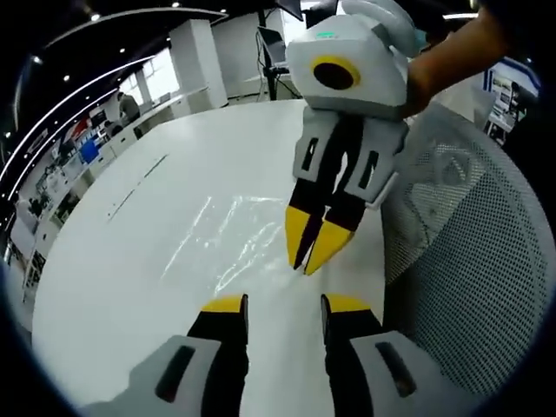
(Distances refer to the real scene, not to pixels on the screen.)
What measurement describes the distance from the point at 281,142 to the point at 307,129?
0.294m

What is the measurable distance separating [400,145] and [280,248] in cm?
17.2

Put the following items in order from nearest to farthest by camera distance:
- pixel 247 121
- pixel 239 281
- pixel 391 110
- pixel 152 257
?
pixel 391 110 < pixel 239 281 < pixel 152 257 < pixel 247 121

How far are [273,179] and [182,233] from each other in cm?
17.7

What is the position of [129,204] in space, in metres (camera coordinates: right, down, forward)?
(-0.387, -0.012, 0.346)

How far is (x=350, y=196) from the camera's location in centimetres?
12.1

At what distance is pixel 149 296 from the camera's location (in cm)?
18.6

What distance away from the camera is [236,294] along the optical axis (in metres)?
0.187

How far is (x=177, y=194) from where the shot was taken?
1.094 feet

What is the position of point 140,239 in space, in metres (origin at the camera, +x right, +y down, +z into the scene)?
(-0.263, 0.055, 0.261)

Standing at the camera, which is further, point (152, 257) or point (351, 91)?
point (152, 257)

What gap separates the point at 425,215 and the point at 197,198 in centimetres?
35.7

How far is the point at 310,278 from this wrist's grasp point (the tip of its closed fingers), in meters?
0.077

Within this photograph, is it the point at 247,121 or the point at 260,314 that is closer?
the point at 260,314

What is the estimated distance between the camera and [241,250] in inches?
8.90

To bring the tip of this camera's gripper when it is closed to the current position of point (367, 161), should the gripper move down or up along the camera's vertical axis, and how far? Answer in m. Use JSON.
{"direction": "up", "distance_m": 0.084}

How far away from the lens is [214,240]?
243mm

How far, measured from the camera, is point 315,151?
0.134 metres

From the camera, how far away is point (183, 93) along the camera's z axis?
10.836 ft

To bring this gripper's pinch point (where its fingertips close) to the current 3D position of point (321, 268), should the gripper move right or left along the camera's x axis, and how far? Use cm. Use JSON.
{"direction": "right", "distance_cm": 4.6}

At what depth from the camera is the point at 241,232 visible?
0.810ft

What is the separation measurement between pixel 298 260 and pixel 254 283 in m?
0.077

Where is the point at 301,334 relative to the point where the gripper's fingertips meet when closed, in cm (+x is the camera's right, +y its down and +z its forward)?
(2.0, 7.1, 2.5)

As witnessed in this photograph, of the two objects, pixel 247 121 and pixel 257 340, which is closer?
pixel 257 340

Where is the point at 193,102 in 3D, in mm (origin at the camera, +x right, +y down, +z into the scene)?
(-1799, -2161, 2922)

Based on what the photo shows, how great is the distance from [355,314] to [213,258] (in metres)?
0.193

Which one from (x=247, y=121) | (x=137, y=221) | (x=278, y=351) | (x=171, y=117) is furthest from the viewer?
(x=171, y=117)
